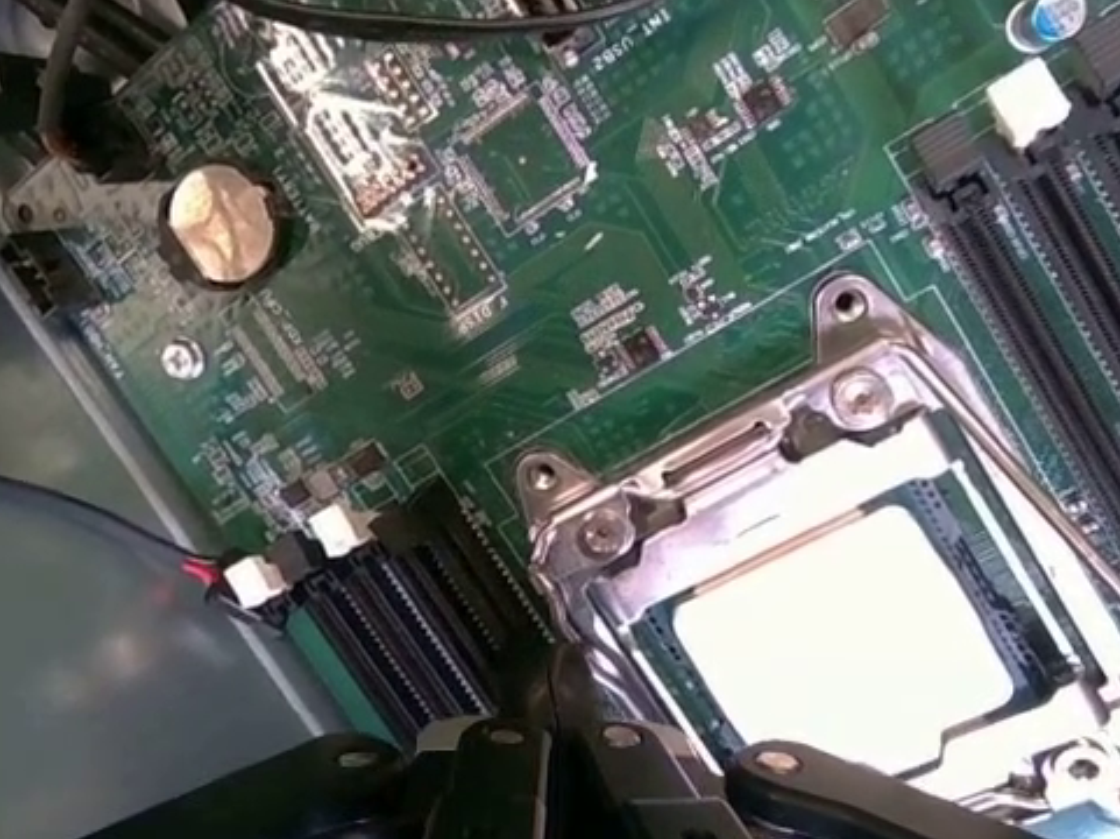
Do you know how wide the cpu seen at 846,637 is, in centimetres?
4.3cm.
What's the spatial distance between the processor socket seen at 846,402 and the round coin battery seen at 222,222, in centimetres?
10.6cm.
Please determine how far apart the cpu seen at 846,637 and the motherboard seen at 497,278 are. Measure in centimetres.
8.1cm.
